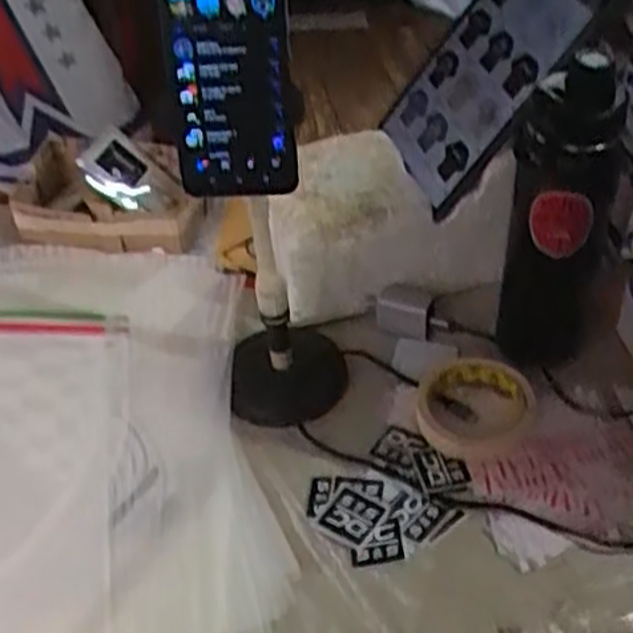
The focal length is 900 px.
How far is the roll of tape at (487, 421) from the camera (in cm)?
73.5
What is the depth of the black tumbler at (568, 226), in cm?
69.4
